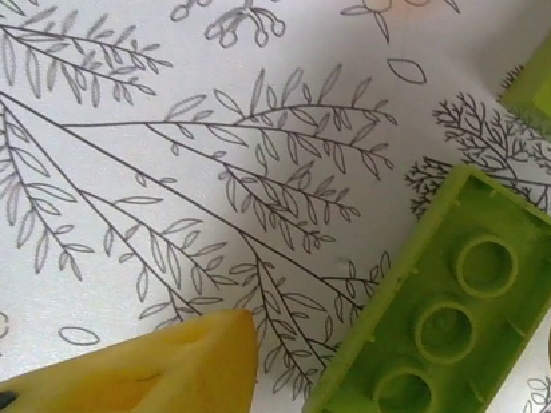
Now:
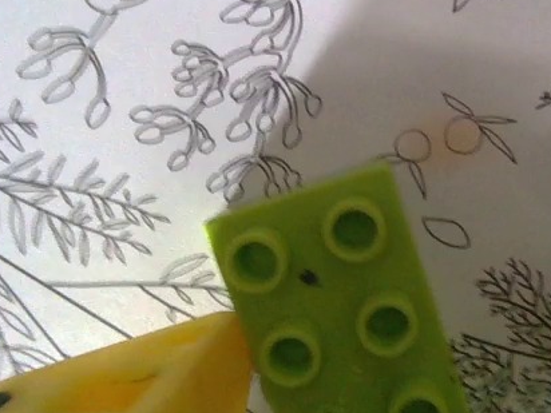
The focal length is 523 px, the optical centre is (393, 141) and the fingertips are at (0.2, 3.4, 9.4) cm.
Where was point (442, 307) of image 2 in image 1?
[406, 134]
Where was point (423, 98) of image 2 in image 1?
out of view
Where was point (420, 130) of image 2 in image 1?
out of view
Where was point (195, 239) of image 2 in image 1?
[195, 81]
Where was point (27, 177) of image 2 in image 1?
[41, 28]
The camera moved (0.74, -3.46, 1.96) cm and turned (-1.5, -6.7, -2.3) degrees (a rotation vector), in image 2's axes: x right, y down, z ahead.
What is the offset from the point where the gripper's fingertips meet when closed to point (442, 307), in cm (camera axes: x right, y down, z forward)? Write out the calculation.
Match in image 1: (406, 134)
Lens distortion: small
Corrected for the turn = (406, 134) rotated by (1.5, 6.7, 2.3) degrees = (468, 122)
Parallax in y = 122 - 307 = -185 px
Pixels from centre = 122 - 141 = -19 px
Depth = (focal length · move down - pixels from centre · move ahead) / parallax = (523 · (-3.46) - (-19) · 1.96) / (-185) = (-1809.58 - (-37.24)) / (-185) = -1772.34 / (-185) = 9.6 cm
Right of the camera = (x - centre x) · depth / focal length = (442 - 393) · 9.6 / 523 = 0.9 cm
Down from the camera = (y - centre y) · depth / focal length = (307 - 141) · 9.6 / 523 = 3.0 cm
From the fingertips = (right, down, depth) - fingertips = (0.9, 3.0, 9.6) - (0.2, 3.4, 9.4) = (0.7, -0.4, 0.2) cm
Between the fingers? yes
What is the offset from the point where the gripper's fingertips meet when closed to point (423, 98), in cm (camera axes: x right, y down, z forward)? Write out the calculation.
Match in image 1: out of view, so can't triangulate
Depth by eye ≈ 9.2 cm
Right of the camera = (x - centre x) · depth / focal length = (423 - 393) · 9.2 / 523 = 0.5 cm
Down from the camera = (y - centre y) · depth / focal length = (98 - 141) · 9.2 / 523 = -0.8 cm
From the fingertips = (right, down, depth) - fingertips = (0.5, -0.8, 9.2) - (0.2, 3.4, 9.4) = (0.3, -4.2, -0.2) cm
Between the fingers? no
